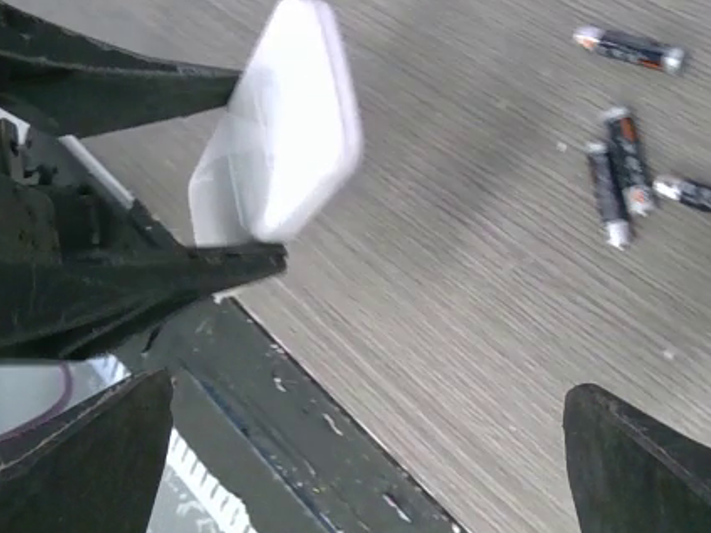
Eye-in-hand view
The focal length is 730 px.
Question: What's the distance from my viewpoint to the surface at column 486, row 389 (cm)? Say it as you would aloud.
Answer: Thirty-three centimetres

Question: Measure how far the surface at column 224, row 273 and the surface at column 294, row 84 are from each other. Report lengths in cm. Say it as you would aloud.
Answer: Six centimetres

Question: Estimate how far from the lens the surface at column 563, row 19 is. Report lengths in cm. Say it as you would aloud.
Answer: Thirty centimetres

